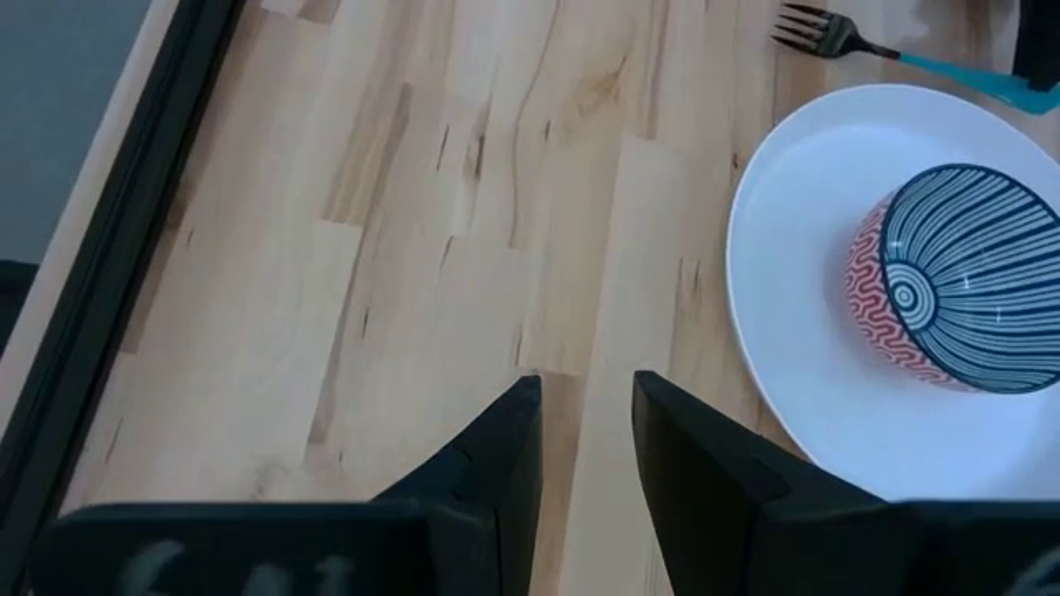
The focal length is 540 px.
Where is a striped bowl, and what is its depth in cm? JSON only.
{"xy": [954, 250], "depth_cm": 31.2}
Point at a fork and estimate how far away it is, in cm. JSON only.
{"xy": [822, 35], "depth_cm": 35.8}
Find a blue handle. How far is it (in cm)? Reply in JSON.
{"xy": [1006, 88], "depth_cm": 36.1}
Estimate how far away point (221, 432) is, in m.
0.25
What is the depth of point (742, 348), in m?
0.28
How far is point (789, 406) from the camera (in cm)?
29.1
